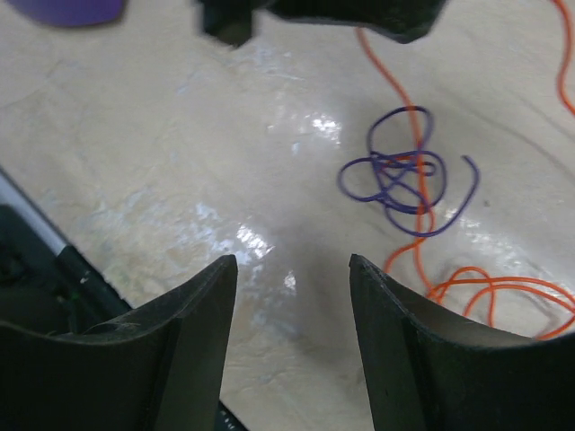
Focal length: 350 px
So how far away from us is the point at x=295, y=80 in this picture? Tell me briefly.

Looks like 209 mm.

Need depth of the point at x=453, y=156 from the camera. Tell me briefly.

About 183 mm.

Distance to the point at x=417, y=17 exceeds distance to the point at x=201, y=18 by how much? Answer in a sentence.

Depth difference is 51 mm.

